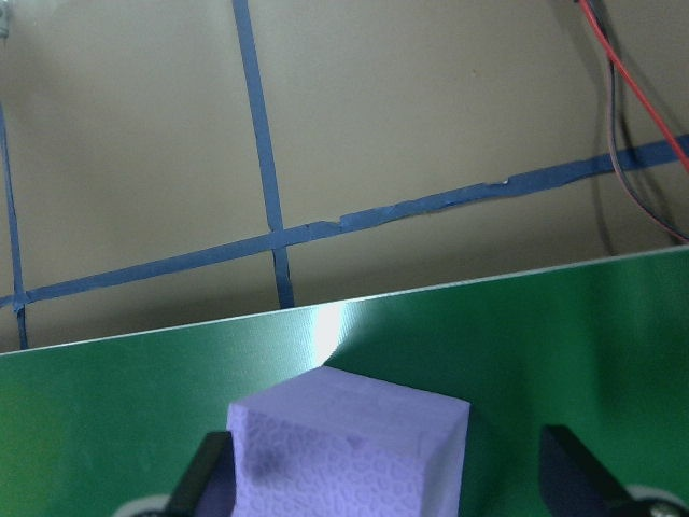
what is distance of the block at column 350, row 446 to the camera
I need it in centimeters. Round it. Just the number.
14
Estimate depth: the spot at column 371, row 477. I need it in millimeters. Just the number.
139
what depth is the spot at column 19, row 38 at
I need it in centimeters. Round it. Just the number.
40
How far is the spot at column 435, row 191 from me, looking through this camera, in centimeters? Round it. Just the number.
25
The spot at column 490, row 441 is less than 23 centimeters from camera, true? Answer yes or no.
yes
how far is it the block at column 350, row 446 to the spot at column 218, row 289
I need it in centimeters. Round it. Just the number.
19
